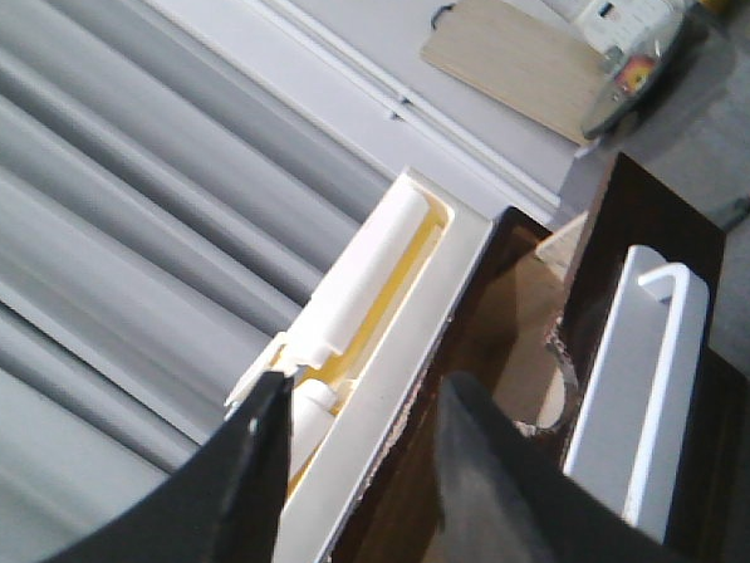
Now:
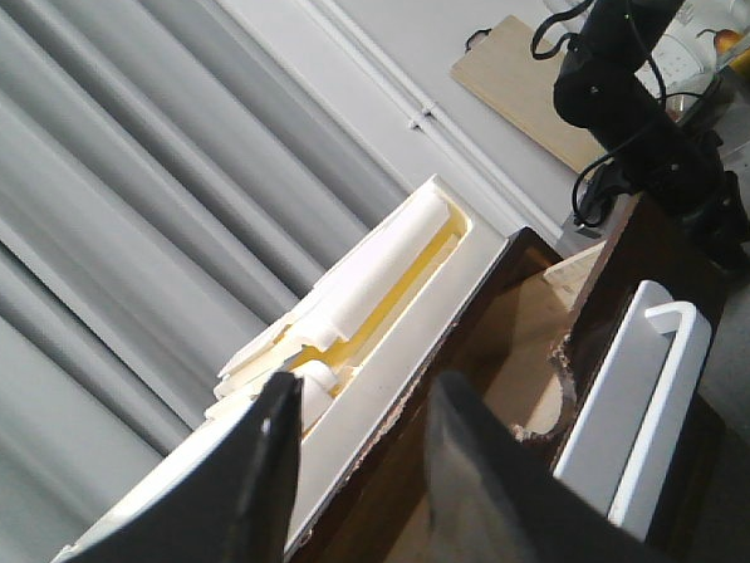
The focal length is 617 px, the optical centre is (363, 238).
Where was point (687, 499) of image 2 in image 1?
[716, 459]
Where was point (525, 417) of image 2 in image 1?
[537, 407]
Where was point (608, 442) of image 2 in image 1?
[618, 425]
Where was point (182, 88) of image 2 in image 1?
[154, 115]
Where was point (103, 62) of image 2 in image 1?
[70, 102]
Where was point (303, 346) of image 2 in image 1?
[298, 366]
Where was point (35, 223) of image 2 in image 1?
[27, 274]
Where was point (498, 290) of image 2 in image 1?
[490, 277]
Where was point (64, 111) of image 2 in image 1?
[39, 157]
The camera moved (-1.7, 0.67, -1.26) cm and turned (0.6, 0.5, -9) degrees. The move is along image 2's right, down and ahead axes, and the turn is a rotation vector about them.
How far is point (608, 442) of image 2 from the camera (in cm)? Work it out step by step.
Same point in image 1: (618, 425)
Lens distortion: small
With the camera's turn undone = (618, 425) rotated by (-0.6, -0.5, 9) degrees = (580, 469)
Disparity in x = 580 - 608 = -28 px
Pixels from centre = 580 - 363 = 217 px
Depth = (focal length · move right - pixels from centre · move ahead) / disparity = (617 · (-1.7) - 217 · (-1.26)) / (-28) = (-1048.9 - (-273.42)) / (-28) = -775.48 / (-28) = 27.7 cm
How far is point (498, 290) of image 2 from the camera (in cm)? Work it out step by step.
Same point in image 1: (490, 277)
Lens distortion: small
With the camera's turn undone = (490, 277) rotated by (-0.6, -0.5, 9) degrees = (476, 302)
Disparity in x = 476 - 498 = -22 px
Pixels from centre = 476 - 363 = 113 px
Depth = (focal length · move right - pixels from centre · move ahead) / disparity = (617 · (-1.7) - 113 · (-1.26)) / (-22) = (-1048.9 - (-142.38)) / (-22) = -906.52 / (-22) = 41.2 cm
